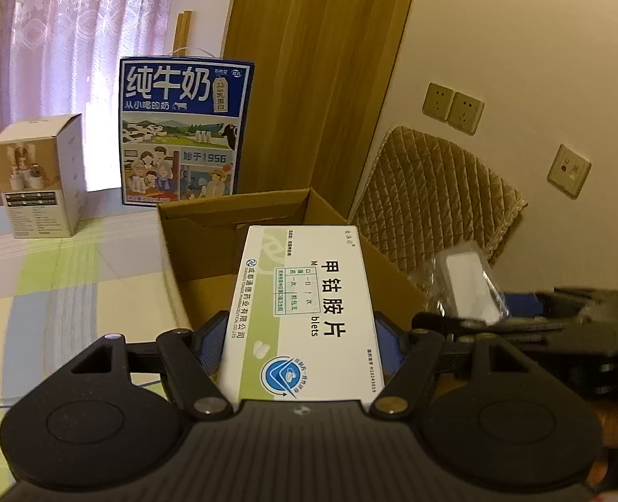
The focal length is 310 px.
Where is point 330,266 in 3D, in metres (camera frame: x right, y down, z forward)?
(0.011, 0.008, 0.158)

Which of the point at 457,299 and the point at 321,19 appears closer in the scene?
the point at 457,299

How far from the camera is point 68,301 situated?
0.302 metres

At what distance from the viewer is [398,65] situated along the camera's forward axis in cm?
70.2

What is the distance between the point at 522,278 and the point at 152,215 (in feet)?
2.449

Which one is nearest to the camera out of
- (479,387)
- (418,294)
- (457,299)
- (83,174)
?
(479,387)

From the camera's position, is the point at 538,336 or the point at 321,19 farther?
the point at 321,19

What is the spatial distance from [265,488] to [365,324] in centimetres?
9.8

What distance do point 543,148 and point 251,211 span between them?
22.60 inches

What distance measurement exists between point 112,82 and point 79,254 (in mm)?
942

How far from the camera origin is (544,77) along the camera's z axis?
418mm

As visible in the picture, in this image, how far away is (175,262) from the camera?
353 mm

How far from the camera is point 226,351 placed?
0.399ft

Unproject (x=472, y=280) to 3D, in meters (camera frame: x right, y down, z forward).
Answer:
(0.106, 0.019, 0.182)

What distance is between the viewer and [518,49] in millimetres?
439

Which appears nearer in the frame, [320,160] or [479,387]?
[479,387]

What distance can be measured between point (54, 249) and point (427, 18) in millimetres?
937

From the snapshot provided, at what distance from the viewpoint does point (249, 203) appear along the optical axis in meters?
0.354

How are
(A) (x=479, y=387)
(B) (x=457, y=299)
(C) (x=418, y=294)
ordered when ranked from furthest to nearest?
(C) (x=418, y=294)
(B) (x=457, y=299)
(A) (x=479, y=387)

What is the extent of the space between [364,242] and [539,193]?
0.457 metres

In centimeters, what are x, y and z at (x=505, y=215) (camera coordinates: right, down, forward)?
(38.5, -6.7, 51.7)

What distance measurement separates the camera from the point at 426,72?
2.114 ft

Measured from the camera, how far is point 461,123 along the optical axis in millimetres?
609
